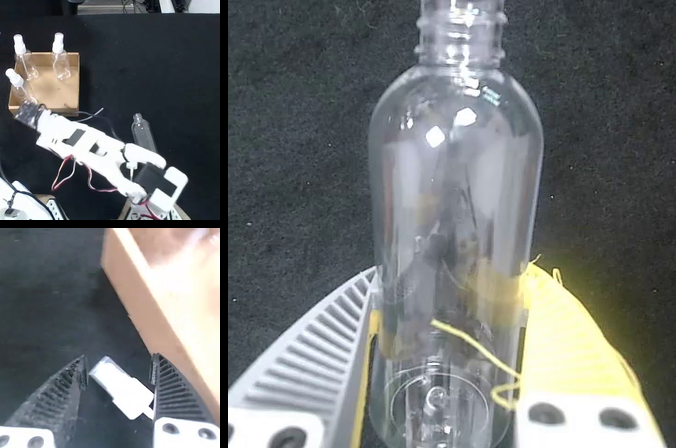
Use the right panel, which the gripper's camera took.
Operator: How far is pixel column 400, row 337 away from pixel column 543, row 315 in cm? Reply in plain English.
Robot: Best guess: 3.8 centimeters.
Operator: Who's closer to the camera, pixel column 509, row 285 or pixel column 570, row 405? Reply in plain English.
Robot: Pixel column 570, row 405 is nearer.
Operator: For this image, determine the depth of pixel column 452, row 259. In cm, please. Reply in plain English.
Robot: 10.6 centimeters, roughly.
